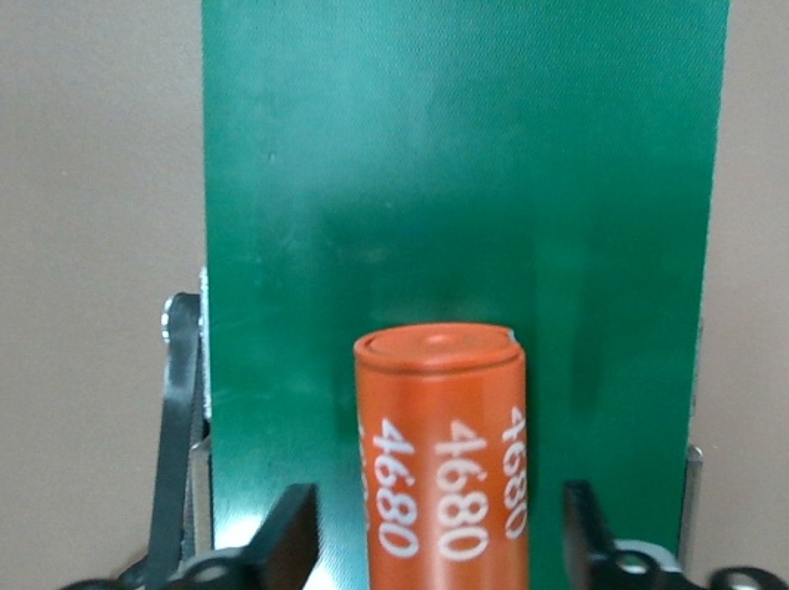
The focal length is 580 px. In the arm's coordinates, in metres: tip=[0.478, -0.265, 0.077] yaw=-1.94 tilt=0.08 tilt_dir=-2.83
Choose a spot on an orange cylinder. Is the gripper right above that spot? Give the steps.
Orange cylinder: at (440, 478)
Going straight down, the gripper lands at: (442, 507)
Error right in the image ≈ 0.001 m
Error up in the image ≈ 0.021 m
Image right, in the arm's axes = (cos(yaw), sin(yaw)) = (cos(-1.94), sin(-1.94)) = (-0.361, -0.933)
Image up, in the arm's axes = (-sin(yaw), cos(yaw)) = (0.933, -0.361)
Move = error right × image right + error up × image up = 0.001 × (-0.361, -0.933) + 0.021 × (0.933, -0.361) = (0.019, -0.009) m
Goal = tip + move = (0.478, -0.265) + (0.019, -0.009) = (0.497, -0.274) m
Distance to move = √(0.019² + (-0.009)²) = 0.021 m
Lined up (within 0.02 m)? 0.021 ≥ 0.02, so no
